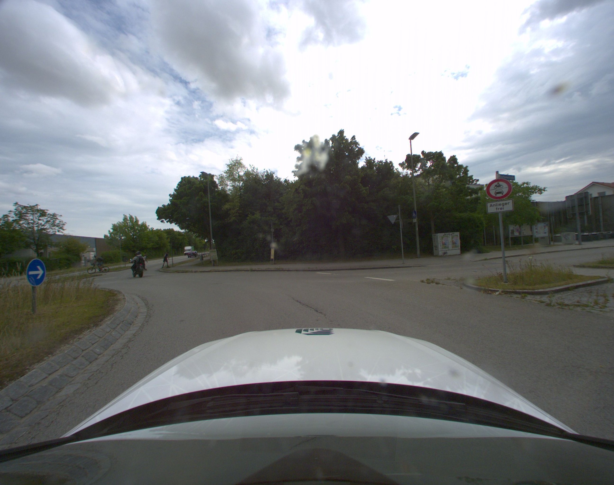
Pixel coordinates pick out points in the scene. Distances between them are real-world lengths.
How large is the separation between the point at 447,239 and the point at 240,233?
1937 centimetres

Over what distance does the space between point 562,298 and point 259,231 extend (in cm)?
1865

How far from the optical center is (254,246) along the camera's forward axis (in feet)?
68.3

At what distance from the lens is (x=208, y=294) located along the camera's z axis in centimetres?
756

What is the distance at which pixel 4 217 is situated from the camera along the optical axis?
1093 inches

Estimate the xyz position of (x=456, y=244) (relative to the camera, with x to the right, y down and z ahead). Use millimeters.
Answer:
(10490, 238, 16581)

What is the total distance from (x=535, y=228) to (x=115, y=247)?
76.2m

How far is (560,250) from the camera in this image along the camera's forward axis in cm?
1615

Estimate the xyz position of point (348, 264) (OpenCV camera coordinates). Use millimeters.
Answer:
(2280, 1405, 14226)

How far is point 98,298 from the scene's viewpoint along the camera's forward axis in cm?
644

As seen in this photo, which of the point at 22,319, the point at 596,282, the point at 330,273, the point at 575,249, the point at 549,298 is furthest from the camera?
the point at 575,249

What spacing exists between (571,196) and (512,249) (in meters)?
9.95

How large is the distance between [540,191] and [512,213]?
2647 mm

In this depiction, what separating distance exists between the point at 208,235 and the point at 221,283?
15.8 metres

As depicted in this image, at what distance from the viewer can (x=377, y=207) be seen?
56.0ft

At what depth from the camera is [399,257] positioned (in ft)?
53.5

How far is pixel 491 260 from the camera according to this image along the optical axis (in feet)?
42.6

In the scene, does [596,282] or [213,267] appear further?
[213,267]

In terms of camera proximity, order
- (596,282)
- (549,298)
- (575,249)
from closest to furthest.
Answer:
(549,298) < (596,282) < (575,249)

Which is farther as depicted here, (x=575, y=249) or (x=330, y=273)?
(x=575, y=249)

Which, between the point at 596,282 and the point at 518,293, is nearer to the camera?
the point at 518,293

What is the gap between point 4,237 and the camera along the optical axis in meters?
26.9

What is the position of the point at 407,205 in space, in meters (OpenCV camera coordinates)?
(7.38, -2.73, 17.71)
